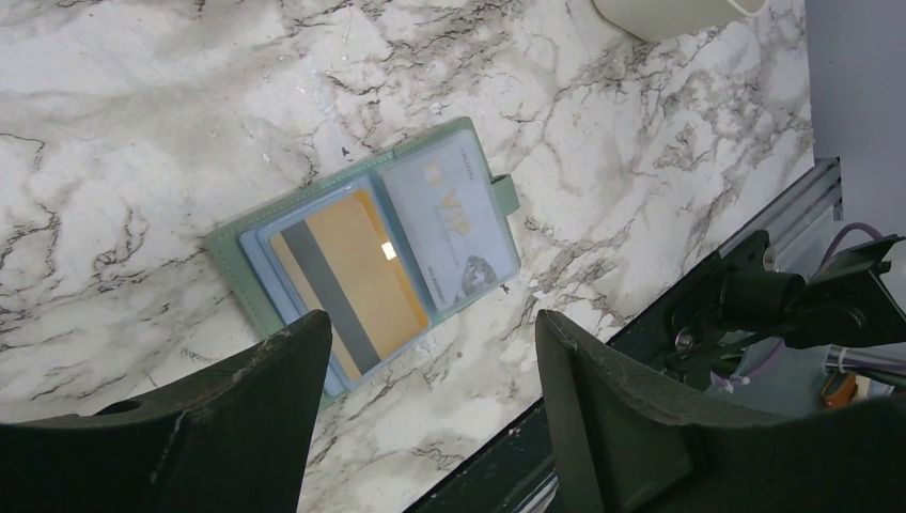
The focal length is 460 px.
The longest measurement of the striped gold card at pixel (334, 250) is around 8 centimetres.
The real-world width of the striped gold card at pixel (334, 250) is close to 5 centimetres.
The striped gold card at pixel (334, 250) is at a depth of 23 centimetres.
Along its longest axis, the pale VIP card at pixel (438, 182) measures 9 centimetres.
The pale VIP card at pixel (438, 182) has a depth from the camera of 25 centimetres.
